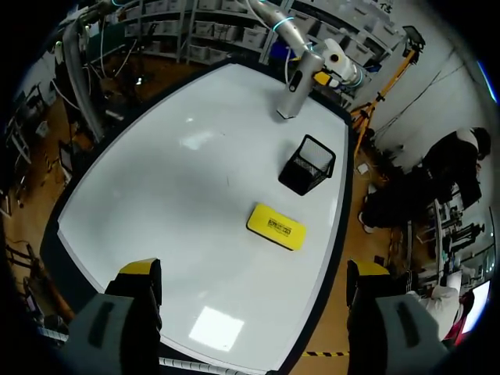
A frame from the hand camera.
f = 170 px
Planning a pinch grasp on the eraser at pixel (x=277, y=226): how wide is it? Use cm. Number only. 5.4
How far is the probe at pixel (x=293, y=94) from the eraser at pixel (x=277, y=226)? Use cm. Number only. 29.0
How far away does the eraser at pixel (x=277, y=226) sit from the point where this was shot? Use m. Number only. 0.293
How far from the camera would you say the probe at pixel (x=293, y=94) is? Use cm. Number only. 32.2
